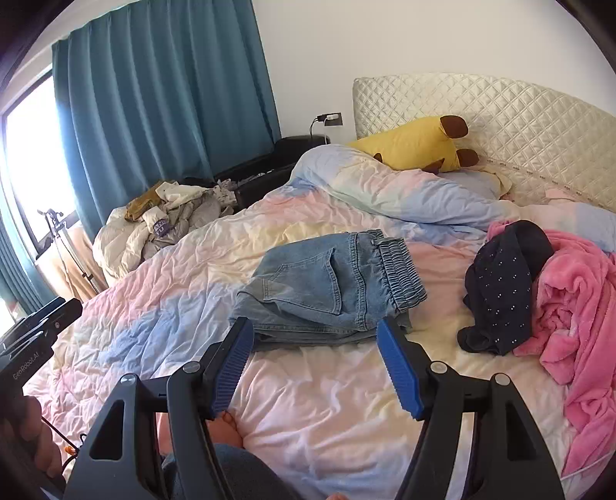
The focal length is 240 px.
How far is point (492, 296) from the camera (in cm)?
28.4
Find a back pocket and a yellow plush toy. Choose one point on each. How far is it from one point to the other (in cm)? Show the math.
Back pocket: at (307, 284), depth ~ 46.5 cm
Yellow plush toy: at (422, 143), depth ~ 64.2 cm
Difference across the image ~ 56.2 cm
Depth difference = 64.2 - 46.5 = 17.7 cm
Total distance = sqrt(difference across the image**2 + depth difference**2) = sqrt(56.2**2 + 17.7**2) = 58.9 cm
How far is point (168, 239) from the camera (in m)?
1.09
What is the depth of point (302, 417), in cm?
25.9
